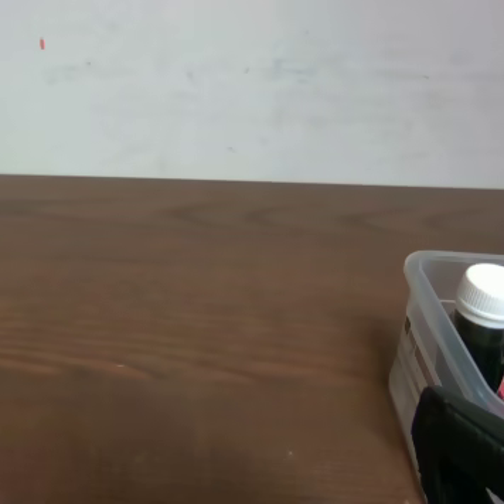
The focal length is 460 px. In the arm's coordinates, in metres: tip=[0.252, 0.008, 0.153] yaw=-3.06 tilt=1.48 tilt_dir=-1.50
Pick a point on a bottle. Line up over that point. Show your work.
Bottle: at (494, 300)
Spot straight below the gripper: below the image
Gap right in the image ≈ 0.150 m
Gap up in the image ≈ 0.110 m
Image right, in the arm's axes = (cos(yaw), sin(yaw)) = (cos(-3.06), sin(-3.06)) = (-0.997, -0.082)
Image up, in the arm's axes = (-sin(yaw), cos(yaw)) = (0.082, -0.997)
Move = gap right * image right + gap up * image up = 0.150 * (-0.997, -0.082) + 0.110 * (0.082, -0.997) = (-0.141, -0.122) m
Goal = tip + move = (0.252, 0.008) + (-0.141, -0.122) = (0.111, -0.114) m
Distance to move = sqrt((-0.141)^2 + (-0.122)^2) = 0.186 m
Already lined up (within 0.02 m)? 0.186 >= 0.02, so no
